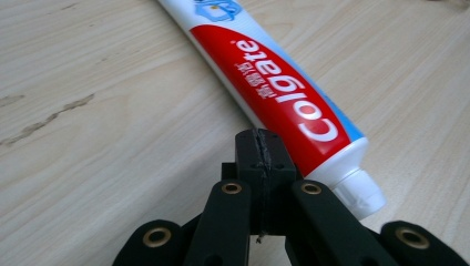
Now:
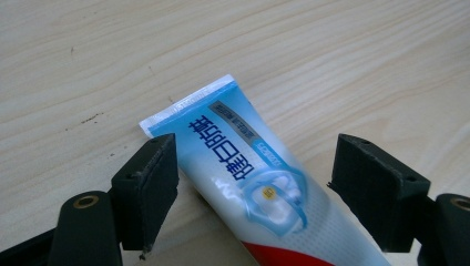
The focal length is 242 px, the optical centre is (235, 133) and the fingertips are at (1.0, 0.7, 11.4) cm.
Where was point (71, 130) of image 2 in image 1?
[53, 14]
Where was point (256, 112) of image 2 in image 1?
out of view
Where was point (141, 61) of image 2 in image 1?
out of view
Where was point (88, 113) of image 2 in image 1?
[66, 3]
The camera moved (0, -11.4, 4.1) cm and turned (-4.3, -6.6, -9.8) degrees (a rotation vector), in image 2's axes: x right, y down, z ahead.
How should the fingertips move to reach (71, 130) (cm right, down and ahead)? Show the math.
In image 1: (53, 14)
Lens distortion: small
Corrected for the turn = (53, 14) rotated by (4.3, 6.6, 9.8) degrees = (110, -26)
Disparity in y = -26 − 130 = -156 px
Pixels from centre = -26 − 133 = -159 px
Depth = (focal length × move down − pixels from centre × move ahead) / disparity = (242 × (-11.4) − (-159) × 4.1) / (-156) = (-2758.8 − (-651.9)) / (-156) = -2106.9 / (-156) = 13.5 cm
Right of the camera = (x − centre x) × depth / focal length = (71 − 235) × 13.5 / 242 = -9.1 cm
Down from the camera = (y − centre y) × depth / focal length = (130 − 133) × 13.5 / 242 = -0.2 cm
Offset = (right, down, depth) − fingertips = (-9.1, -0.2, 13.5) − (1.0, 0.7, 11.4) = (-10.1, -0.9, 2.1) cm
Between the fingers? no
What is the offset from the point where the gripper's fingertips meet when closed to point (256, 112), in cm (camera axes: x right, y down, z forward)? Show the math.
In image 1: out of view, so can't triangulate
Depth ≈ 13.1 cm
Right of the camera = (x − centre x) × depth / focal length = (256 − 235) × 13.1 / 242 = 1.1 cm
Down from the camera = (y − centre y) × depth / focal length = (112 − 133) × 13.1 / 242 = -1.1 cm
Offset = (right, down, depth) − fingertips = (1.1, -1.1, 13.1) − (1.0, 0.7, 11.4) = (0.1, -1.8, 1.7) cm
Between the fingers? no
